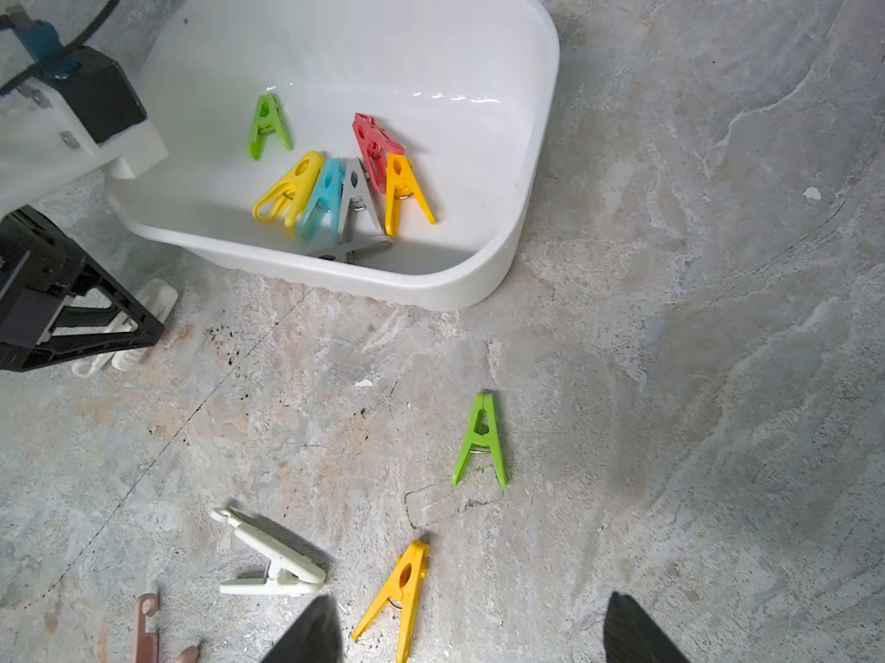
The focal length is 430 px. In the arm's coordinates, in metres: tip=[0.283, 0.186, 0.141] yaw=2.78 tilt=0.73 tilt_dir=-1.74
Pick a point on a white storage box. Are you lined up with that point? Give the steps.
White storage box: pixel (485, 198)
Spot straight below the gripper: (508, 549)
Gap right in the picture: about -0.011 m
Gap up in the picture: about 0.195 m
Picture right, in the arm's axes = (cos(yaw), sin(yaw)) = (cos(2.78), sin(2.78)) = (-0.935, 0.354)
Picture up, in the arm's axes = (-sin(yaw), cos(yaw)) = (-0.354, -0.935)
Move = gap right * picture right + gap up * picture up = -0.011 * (-0.935, 0.354) + 0.195 * (-0.354, -0.935) = (-0.059, -0.186) m
New position = tip + move = (0.283, 0.186) + (-0.059, -0.186) = (0.224, 0.000) m
Distance to move = sqrt((-0.059)^2 + (-0.186)^2) = 0.195 m
Lined up (within 0.02 m)? 0.195 >= 0.02, so no
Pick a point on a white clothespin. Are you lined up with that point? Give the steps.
White clothespin: pixel (160, 293)
Spot straight below the gripper: (508, 549)
Gap right in the picture: about -0.233 m
Gap up in the picture: about 0.147 m
Picture right, in the arm's axes = (cos(yaw), sin(yaw)) = (cos(2.78), sin(2.78)) = (-0.935, 0.354)
Picture up, in the arm's axes = (-sin(yaw), cos(yaw)) = (-0.354, -0.935)
Move = gap right * picture right + gap up * picture up = -0.233 * (-0.935, 0.354) + 0.147 * (-0.354, -0.935) = (0.166, -0.220) m
New position = tip + move = (0.283, 0.186) + (0.166, -0.220) = (0.449, -0.034) m
Distance to move = sqrt(0.166^2 + (-0.220)^2) = 0.276 m
Lined up (within 0.02 m)? 0.276 >= 0.02, so no
